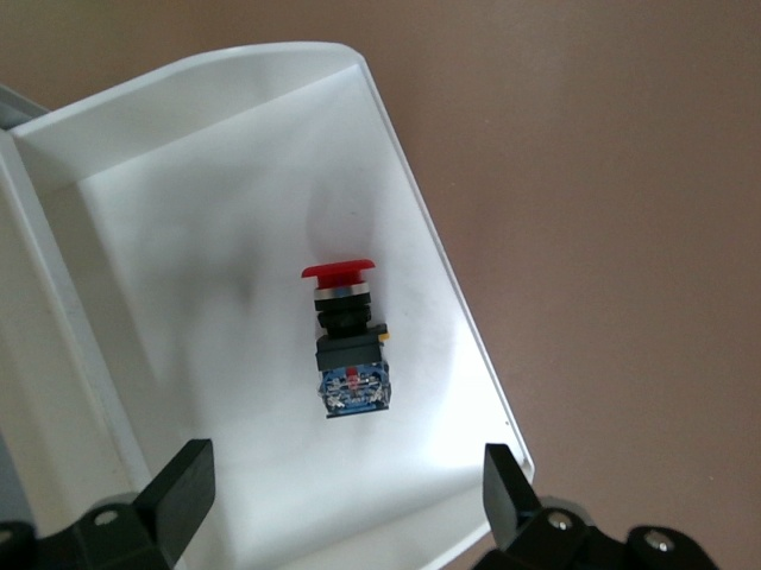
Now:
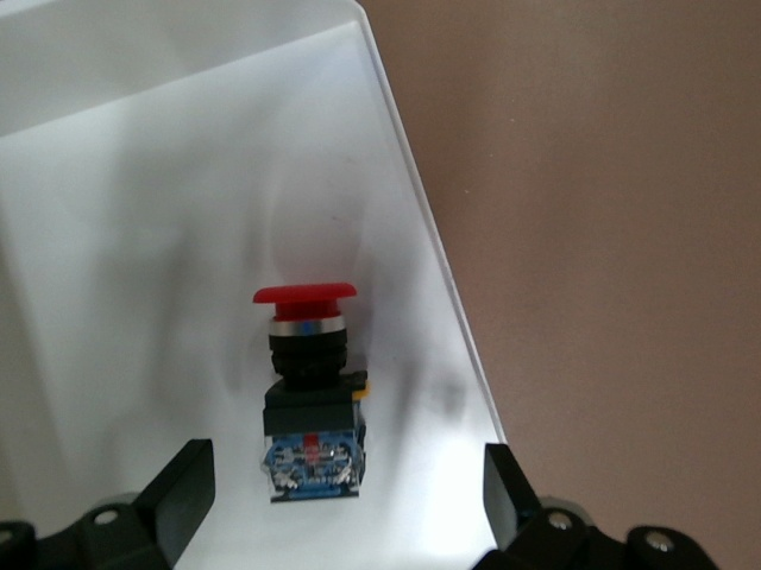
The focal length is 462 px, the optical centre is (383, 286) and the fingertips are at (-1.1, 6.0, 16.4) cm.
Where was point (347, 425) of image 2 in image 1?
[376, 359]
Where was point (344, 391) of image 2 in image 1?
[371, 337]
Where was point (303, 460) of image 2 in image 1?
[347, 386]
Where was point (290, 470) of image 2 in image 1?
[338, 394]
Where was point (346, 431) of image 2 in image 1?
[376, 363]
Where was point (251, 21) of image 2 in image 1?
[278, 75]
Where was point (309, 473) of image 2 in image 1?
[352, 395]
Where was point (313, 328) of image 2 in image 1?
[346, 292]
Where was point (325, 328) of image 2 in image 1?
[354, 291]
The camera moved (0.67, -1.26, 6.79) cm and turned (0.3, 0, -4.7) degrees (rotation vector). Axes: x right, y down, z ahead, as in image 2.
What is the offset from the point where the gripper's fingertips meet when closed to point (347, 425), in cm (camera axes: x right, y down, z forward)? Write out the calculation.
Same point in image 1: (376, 359)
Lens distortion: small
Corrected for the turn = (376, 359) rotated by (-0.3, 0, 4.7) degrees = (370, 361)
Shift in y = 361 - 425 = -64 px
Pixels from centre = 361 - 286 = 75 px
Depth = (focal length × move down - pixels from centre × move ahead) / shift = (462 × (-1.26) - 75 × 6.79) / (-64) = (-582.12 - 509.25) / (-64) = -1091.37 / (-64) = 17.1 cm
Right of the camera = (x - centre x) × depth / focal length = (347 - 383) × 17.1 / 462 = -1.3 cm
Down from the camera = (y - centre y) × depth / focal length = (425 - 286) × 17.1 / 462 = 5.1 cm
From the fingertips = (right, down, depth) - fingertips = (-1.3, 5.1, 17.1) - (-1.1, 6.0, 16.4) = (-0.2, -0.9, 0.7) cm
Between the fingers? maybe
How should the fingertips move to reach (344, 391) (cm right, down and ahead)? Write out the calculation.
Same point in image 1: (371, 337)
Lens distortion: small
Corrected for the turn = (371, 337) rotated by (-0.3, 0, 4.7) degrees = (367, 338)
Shift in y = 338 - 391 = -53 px
Pixels from centre = 338 - 286 = 52 px
Depth = (focal length × move down - pixels from centre × move ahead) / shift = (462 × (-1.26) - 52 × 6.79) / (-53) = (-582.12 - 353.08) / (-53) = -935.2 / (-53) = 17.6 cm
Right of the camera = (x - centre x) × depth / focal length = (344 - 383) × 17.6 / 462 = -1.5 cm
Down from the camera = (y - centre y) × depth / focal length = (391 - 286) × 17.6 / 462 = 4.0 cm
From the fingertips = (right, down, depth) - fingertips = (-1.5, 4.0, 17.6) - (-1.1, 6.0, 16.4) = (-0.4, -2.0, 1.2) cm
Between the fingers? no
